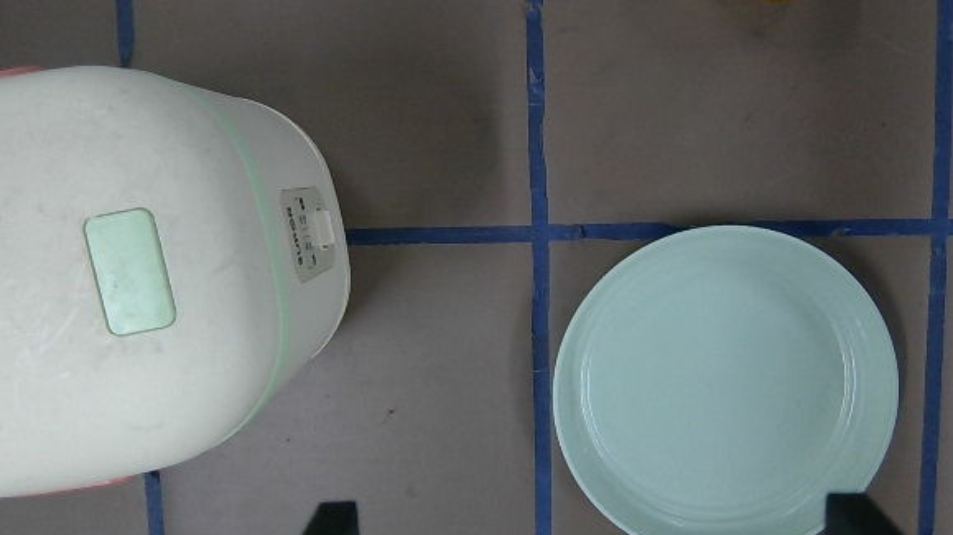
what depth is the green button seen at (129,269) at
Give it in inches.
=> approximately 11.1 in
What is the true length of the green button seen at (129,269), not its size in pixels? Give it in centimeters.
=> approximately 4.4 cm
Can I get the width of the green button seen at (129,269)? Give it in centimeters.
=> approximately 2.5 cm
